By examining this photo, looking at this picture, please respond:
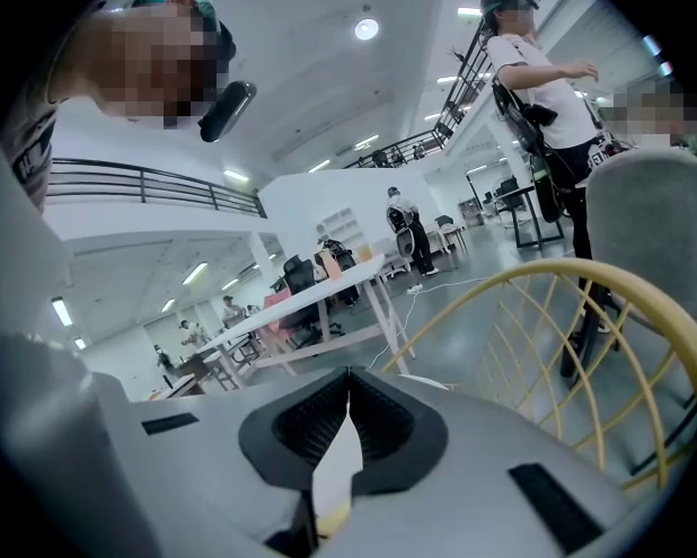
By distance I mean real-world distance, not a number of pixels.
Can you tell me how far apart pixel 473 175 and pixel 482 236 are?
478.6 cm

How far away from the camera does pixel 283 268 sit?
7.273 feet

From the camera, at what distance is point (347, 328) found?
6.957 ft

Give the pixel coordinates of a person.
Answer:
(541, 90)

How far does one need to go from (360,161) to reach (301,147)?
259.4 centimetres

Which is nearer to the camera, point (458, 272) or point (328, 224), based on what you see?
point (458, 272)

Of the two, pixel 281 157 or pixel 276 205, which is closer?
pixel 276 205

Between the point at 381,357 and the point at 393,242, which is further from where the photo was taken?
the point at 393,242

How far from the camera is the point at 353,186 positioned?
3.558m

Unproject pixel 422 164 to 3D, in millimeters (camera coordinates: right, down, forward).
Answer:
(2332, -3657, 4509)

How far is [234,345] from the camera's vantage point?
80.58 inches

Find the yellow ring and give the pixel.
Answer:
(575,283)

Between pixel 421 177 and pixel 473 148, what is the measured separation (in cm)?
368.6

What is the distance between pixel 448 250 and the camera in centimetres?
329.6

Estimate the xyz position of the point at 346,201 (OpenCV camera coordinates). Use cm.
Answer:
(-4.2, -175.5, 361.7)

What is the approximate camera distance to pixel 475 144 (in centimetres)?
408.2

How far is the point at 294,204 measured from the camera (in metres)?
3.776

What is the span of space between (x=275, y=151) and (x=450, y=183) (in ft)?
21.894

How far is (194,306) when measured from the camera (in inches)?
196.23
